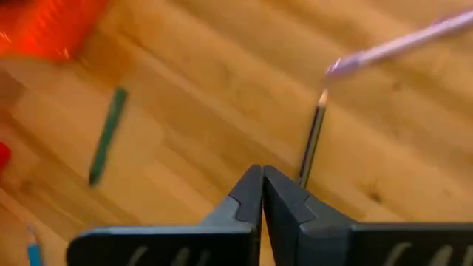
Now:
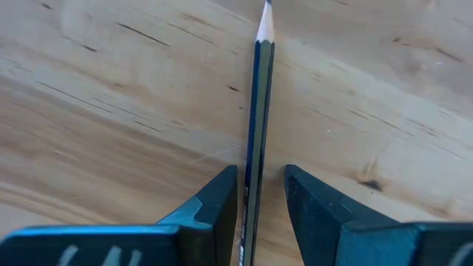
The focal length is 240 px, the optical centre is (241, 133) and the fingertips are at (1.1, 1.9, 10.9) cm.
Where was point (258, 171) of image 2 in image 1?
[308, 175]
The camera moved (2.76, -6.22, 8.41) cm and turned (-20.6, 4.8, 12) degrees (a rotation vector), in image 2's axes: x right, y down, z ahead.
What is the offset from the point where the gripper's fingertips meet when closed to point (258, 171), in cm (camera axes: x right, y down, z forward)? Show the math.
Same point in image 1: (308, 175)
Lens distortion: small
Corrected for the turn = (308, 175) rotated by (20.6, -4.8, -12) degrees = (285, 76)
Shift in y = 76 - 171 = -95 px
Pixels from centre = 76 - 133 = -57 px
Depth = (focal length * move down - pixels from centre * move ahead) / shift = (240 * (-6.22) - (-57) * 8.41) / (-95) = (-1492.8 - (-479.37)) / (-95) = -1013.43 / (-95) = 10.7 cm
Right of the camera = (x - centre x) * depth / focal length = (258 - 241) * 10.7 / 240 = 0.8 cm
Down from the camera = (y - centre y) * depth / focal length = (171 - 133) * 10.7 / 240 = 1.7 cm
From the fingertips = (right, down, depth) - fingertips = (0.8, 1.7, 10.7) - (1.1, 1.9, 10.9) = (-0.3, -0.2, -0.2) cm
Between the fingers? yes
